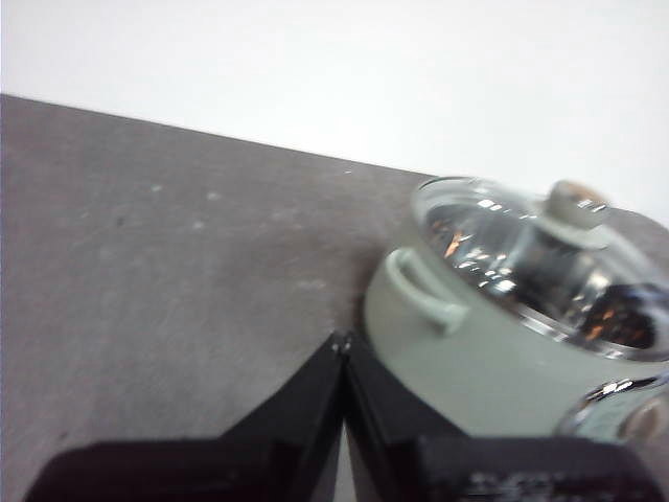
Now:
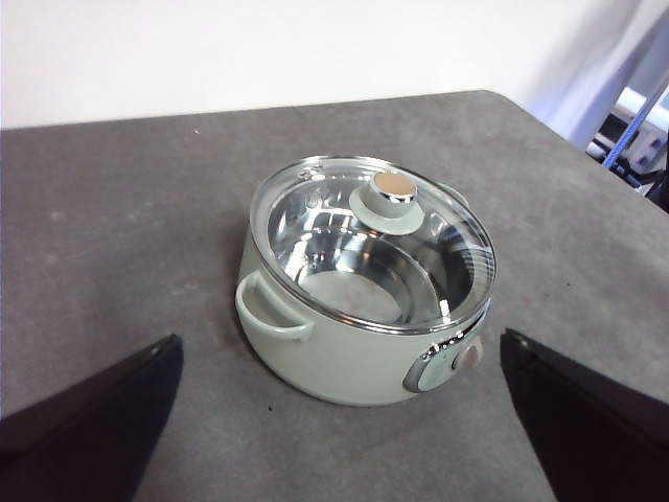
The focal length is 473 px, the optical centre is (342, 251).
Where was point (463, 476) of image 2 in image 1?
out of view
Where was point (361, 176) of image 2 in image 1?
[523, 212]
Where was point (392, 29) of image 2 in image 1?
[554, 126]
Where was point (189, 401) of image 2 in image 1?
hidden
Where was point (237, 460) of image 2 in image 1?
hidden
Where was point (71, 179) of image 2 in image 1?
[232, 176]
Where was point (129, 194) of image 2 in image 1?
[278, 199]
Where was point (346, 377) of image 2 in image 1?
[487, 396]
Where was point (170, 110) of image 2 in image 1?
[328, 152]
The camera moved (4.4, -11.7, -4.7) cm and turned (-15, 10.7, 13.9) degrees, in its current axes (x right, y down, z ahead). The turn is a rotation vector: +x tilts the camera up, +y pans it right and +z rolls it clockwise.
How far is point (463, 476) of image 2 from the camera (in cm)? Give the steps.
In image 1: out of view, so can't triangulate
Depth ≈ 44.3 cm
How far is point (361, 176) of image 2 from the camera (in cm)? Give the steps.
In image 1: (523, 212)
Lens distortion: small
Corrected for the turn = (523, 212) rotated by (15, -10.7, -13.9) degrees = (407, 54)
Disparity in y = 54 - 176 = -122 px
Pixels from centre = 54 - 251 = -197 px
Depth = (focal length × move down - pixels from centre × move ahead) / disparity = (473 × (-11.7) - (-197) × (-4.7)) / (-122) = (-5534.1 - 925.9) / (-122) = -6460 / (-122) = 53.0 cm
